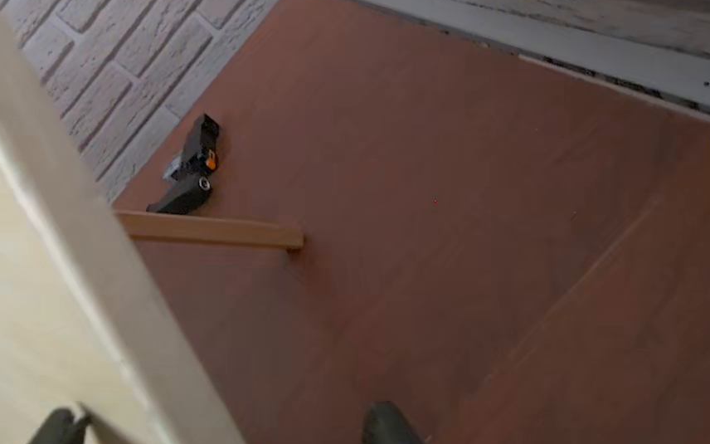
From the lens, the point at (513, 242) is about 30.6 centimeters away.
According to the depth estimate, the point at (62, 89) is 67.2 centimeters from the camera.
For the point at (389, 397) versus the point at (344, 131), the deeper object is the point at (344, 131).
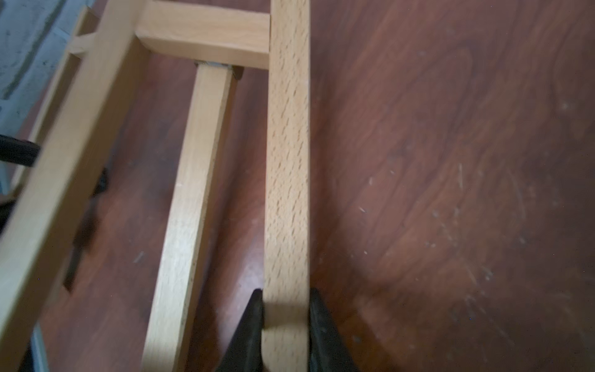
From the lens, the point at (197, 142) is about 10.8 centimeters away.
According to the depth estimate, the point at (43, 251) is 8.9 centimeters from the camera.
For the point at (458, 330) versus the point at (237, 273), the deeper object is the point at (237, 273).
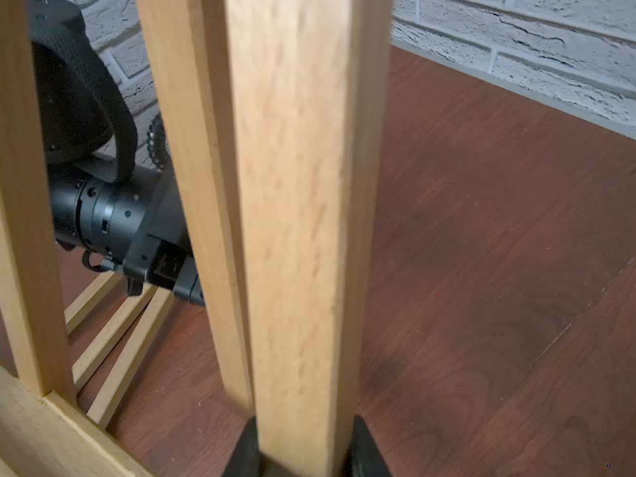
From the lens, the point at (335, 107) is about 4.4 centimeters away.
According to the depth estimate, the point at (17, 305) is 14.5 centimeters from the camera.
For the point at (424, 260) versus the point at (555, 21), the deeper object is the point at (555, 21).
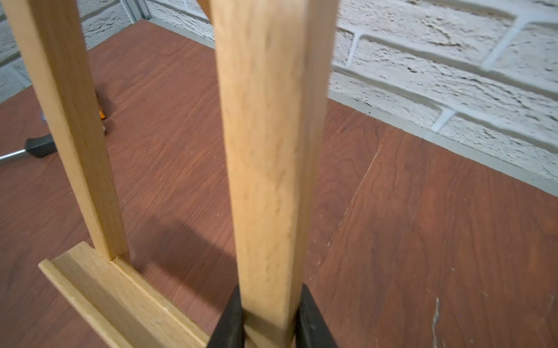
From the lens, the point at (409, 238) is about 21.6 centimeters away.
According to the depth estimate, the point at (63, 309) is 18.9 centimeters from the camera.
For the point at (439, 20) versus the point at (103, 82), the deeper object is the point at (103, 82).
